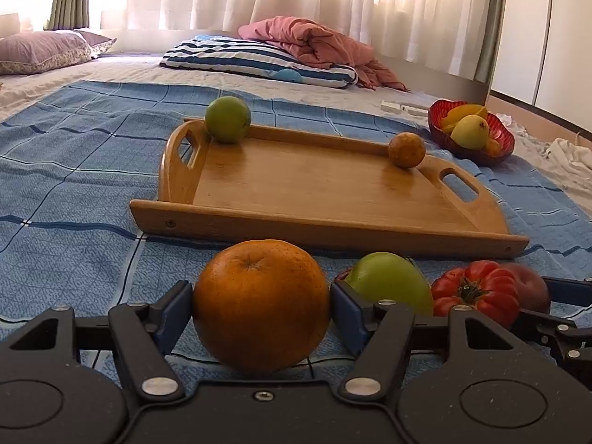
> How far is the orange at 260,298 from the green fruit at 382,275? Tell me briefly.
roughly 0.074 m
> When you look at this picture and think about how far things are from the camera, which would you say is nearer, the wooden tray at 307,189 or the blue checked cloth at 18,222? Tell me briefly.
That would be the blue checked cloth.
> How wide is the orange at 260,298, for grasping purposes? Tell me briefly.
It's about 0.054 m across.
